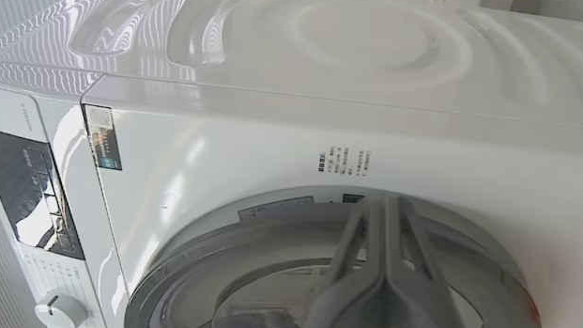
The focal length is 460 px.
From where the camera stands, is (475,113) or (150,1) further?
(150,1)

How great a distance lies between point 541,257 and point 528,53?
0.977 feet

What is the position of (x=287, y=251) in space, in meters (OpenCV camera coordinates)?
(-0.004, 0.084, 0.450)

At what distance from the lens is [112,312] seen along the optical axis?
601 millimetres

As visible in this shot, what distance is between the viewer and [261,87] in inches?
18.75

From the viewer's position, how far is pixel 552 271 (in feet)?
1.496

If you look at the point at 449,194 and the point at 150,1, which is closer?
the point at 449,194

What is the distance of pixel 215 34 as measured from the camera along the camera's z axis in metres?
0.583

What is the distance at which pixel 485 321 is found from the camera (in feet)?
1.497

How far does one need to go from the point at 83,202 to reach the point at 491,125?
1.362 feet

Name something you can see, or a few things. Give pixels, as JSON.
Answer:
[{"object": "white washing machine", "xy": [426, 80]}]

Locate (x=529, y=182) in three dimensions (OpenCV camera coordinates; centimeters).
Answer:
(22.3, 1.7, 40.8)

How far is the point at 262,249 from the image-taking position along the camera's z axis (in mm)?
448

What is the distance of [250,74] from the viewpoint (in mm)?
500

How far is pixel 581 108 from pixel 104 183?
0.508 meters

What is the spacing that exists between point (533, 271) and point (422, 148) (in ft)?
0.641

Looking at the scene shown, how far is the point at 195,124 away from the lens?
1.422 ft

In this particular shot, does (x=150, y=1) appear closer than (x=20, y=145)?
No
